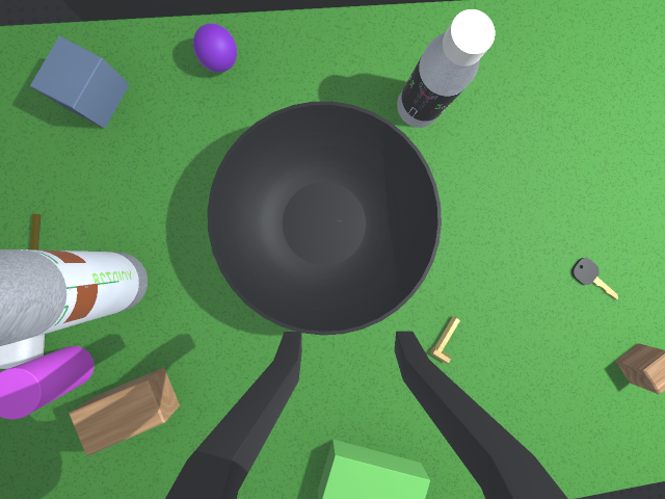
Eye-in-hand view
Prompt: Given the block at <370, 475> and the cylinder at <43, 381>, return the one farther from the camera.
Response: The block

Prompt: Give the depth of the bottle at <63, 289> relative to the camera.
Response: Around 0.187 m

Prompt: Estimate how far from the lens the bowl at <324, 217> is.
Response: Around 0.294 m

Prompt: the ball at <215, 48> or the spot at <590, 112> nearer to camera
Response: The ball at <215, 48>

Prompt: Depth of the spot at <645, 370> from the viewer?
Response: Around 0.290 m

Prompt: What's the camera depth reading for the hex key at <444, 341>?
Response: Around 0.297 m

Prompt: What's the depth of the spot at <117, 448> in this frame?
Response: Around 0.279 m

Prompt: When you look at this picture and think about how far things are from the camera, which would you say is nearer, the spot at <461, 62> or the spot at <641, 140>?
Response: The spot at <461, 62>

